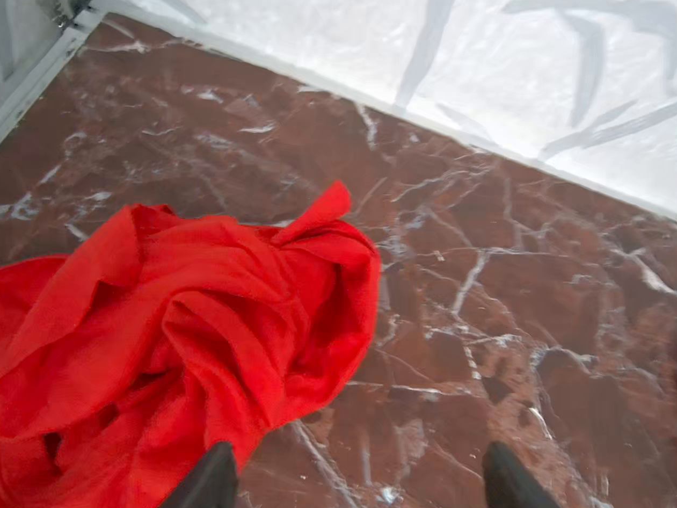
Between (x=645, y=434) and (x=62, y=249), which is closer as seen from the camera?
(x=62, y=249)

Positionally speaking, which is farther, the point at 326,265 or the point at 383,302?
the point at 383,302

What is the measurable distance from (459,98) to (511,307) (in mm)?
244

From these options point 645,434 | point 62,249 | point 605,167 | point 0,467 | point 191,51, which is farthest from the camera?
point 605,167

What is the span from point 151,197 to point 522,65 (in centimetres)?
39.9

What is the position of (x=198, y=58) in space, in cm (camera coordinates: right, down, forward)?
(-15.0, -19.8, 40.5)

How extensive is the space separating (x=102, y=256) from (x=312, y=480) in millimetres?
197

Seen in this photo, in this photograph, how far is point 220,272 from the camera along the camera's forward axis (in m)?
0.206

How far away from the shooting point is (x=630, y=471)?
31.0 centimetres

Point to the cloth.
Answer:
[162,339]

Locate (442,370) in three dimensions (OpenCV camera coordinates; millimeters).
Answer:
(94, 97, 316)

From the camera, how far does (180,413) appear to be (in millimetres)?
200

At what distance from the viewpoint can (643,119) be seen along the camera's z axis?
40.0 cm

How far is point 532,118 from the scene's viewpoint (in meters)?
0.434

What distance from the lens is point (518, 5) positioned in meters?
0.342

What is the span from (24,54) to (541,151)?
0.616 meters

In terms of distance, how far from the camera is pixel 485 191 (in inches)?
16.20

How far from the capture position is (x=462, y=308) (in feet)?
1.132
